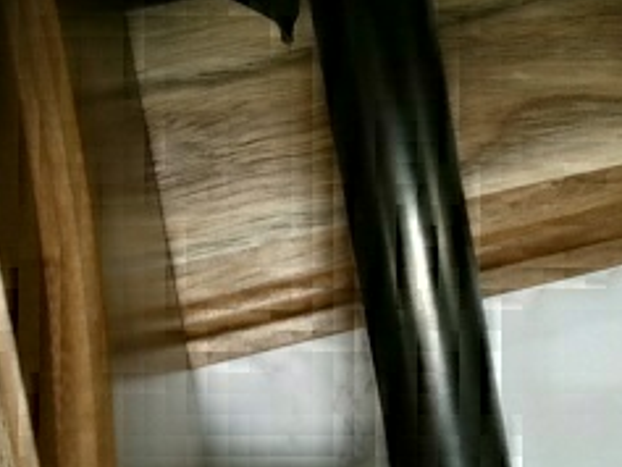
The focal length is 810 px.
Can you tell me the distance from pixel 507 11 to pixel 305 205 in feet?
0.23

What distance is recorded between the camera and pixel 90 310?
127 millimetres

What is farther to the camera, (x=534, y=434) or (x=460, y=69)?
(x=534, y=434)

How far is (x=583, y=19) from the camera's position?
0.671ft

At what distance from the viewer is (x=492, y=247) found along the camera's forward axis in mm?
209

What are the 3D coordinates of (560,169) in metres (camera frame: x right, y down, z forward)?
(0.065, -0.017, 0.208)

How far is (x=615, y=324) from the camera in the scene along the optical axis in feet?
0.75

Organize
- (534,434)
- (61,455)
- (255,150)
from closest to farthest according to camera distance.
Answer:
(61,455) < (255,150) < (534,434)

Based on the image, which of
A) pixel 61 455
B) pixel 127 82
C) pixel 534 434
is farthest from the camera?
pixel 534 434

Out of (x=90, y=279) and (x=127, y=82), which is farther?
(x=127, y=82)

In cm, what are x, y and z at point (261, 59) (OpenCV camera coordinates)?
(-1.2, -4.4, 20.0)

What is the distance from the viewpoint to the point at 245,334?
20.7 cm

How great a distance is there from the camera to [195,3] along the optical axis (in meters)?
0.20

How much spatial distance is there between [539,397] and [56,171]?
0.16 m

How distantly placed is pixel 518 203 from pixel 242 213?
71mm

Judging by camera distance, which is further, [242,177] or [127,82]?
[242,177]

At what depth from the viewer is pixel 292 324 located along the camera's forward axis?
0.680 ft

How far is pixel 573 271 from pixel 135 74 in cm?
12.2

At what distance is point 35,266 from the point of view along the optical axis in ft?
0.41

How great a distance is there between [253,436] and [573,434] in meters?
0.09

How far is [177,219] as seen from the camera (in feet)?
0.67

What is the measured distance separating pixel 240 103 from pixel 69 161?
0.08m

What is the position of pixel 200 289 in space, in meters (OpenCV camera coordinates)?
(-0.028, 0.014, 0.205)
